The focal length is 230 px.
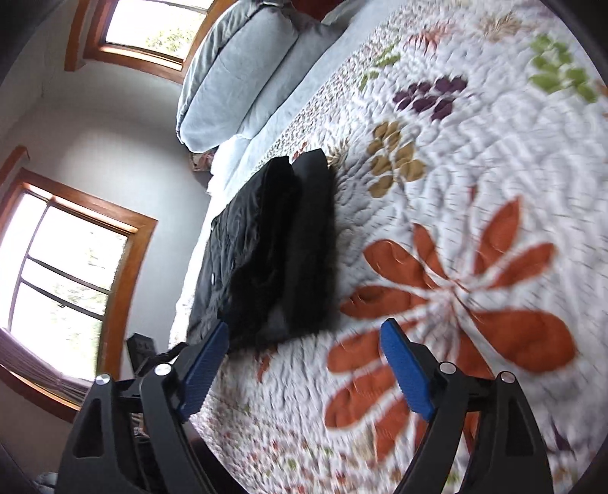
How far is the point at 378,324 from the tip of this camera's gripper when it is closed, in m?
0.050

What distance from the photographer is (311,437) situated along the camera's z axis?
0.154m

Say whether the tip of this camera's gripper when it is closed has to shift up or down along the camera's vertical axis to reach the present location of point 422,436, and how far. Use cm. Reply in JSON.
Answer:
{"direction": "down", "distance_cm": 5.9}

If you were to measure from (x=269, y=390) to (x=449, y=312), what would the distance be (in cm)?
20.3

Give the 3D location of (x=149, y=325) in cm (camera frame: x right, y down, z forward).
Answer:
(-108.2, 46.4, 133.2)

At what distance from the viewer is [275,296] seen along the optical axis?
180 millimetres

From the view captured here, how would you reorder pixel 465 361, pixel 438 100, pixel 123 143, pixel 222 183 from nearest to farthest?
pixel 465 361, pixel 438 100, pixel 222 183, pixel 123 143

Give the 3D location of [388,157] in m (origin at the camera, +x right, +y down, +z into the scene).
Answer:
(0.073, -0.087, 0.178)

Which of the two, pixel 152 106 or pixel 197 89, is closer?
pixel 197 89

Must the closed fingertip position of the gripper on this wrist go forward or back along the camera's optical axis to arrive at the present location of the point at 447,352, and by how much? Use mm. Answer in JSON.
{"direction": "back", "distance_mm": 32}

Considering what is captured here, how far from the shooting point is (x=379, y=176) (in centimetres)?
18.2

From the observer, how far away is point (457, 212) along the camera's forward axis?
0.374ft

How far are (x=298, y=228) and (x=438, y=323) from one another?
134 millimetres

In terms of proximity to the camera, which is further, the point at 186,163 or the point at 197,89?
the point at 186,163

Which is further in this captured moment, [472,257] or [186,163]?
[186,163]

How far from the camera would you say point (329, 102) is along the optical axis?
1.246ft

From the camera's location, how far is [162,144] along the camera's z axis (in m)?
1.815

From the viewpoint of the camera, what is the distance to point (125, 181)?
4.894 ft

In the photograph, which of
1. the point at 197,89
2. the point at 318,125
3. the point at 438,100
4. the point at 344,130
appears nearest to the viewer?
the point at 438,100

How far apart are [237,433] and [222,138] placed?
3.335 feet

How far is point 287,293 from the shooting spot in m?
0.176

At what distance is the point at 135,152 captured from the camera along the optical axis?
1.605 metres

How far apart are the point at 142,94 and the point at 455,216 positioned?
8.667ft

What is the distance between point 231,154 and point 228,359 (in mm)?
985

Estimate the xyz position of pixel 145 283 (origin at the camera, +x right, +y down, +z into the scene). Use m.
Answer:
(-1.146, 0.177, 1.409)

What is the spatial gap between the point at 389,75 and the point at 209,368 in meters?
0.341

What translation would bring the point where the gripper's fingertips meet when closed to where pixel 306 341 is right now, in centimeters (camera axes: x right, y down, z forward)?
(0.2, 3.7, 7.1)
